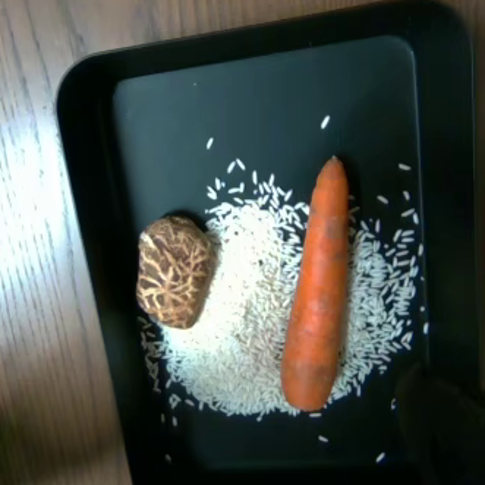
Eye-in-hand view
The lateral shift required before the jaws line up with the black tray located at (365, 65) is 10 centimetres to the right.
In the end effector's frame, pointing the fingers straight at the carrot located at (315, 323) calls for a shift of 7 centimetres to the right and 8 centimetres down.
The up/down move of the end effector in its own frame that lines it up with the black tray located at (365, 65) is 4 centimetres up.
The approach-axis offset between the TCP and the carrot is 13 centimetres.
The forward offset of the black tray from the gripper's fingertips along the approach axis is 18 centimetres.
